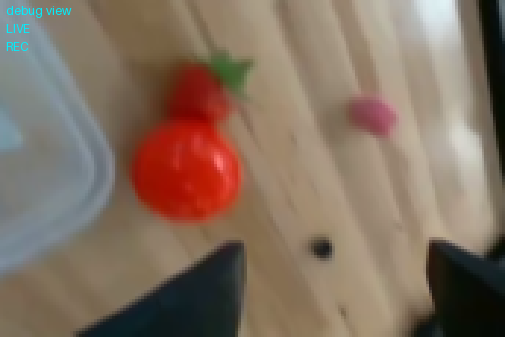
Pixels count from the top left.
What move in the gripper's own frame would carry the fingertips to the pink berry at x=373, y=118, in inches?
You'd move 1.5 inches to the right, 0.1 inches up and 7.3 inches forward.
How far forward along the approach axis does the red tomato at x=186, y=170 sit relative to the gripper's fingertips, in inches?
About 3.6 inches.
